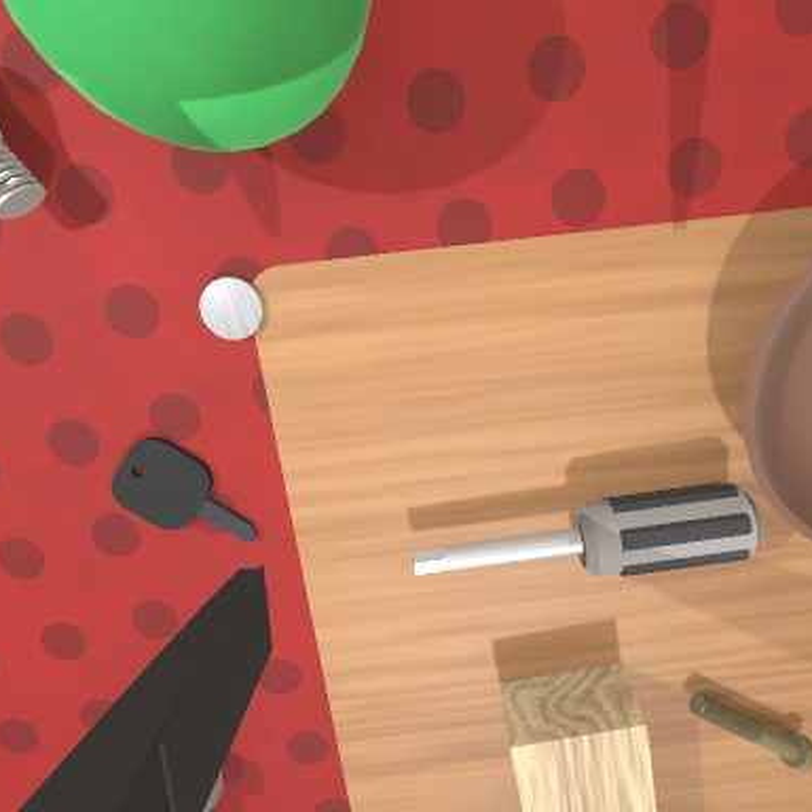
Tell me how far into the scene the screwdriver sits, measured from the camera.
(A) 254 millimeters (B) 162 millimeters
B
Which is closer to the manipulator's fingertips, the bolt near (758, 730) or the key?
(A) the key (B) the bolt
A
Vertically, in the gripper's view, how far is the coin from the jaws' center line?
(A) up by 41 millimeters (B) down by 41 millimeters
A
Where is the surface at (804, 339) relative to my fingertips, in my own frame?
(A) left by 84 millimeters; down by 31 millimeters; forward by 84 millimeters (B) right by 84 millimeters; down by 31 millimeters; forward by 84 millimeters (C) left by 84 millimeters; up by 31 millimeters; forward by 84 millimeters (D) right by 84 millimeters; up by 31 millimeters; forward by 84 millimeters
D
What's the remaining forward stroke to the surface at (326, 500)?
(A) 171 millimeters (B) 86 millimeters
B
does the gripper need to shift left to line up with the coin
(A) No (B) Yes
B
How much reach is still needed along the approach axis to get level with the coin?
(A) 184 millimeters (B) 56 millimeters (C) 124 millimeters (D) 83 millimeters
D
Forward distance along the gripper's pointing direction, fingertips to the surface at (512, 580)?
(A) 87 millimeters (B) 42 millimeters (C) 60 millimeters (D) 29 millimeters
A
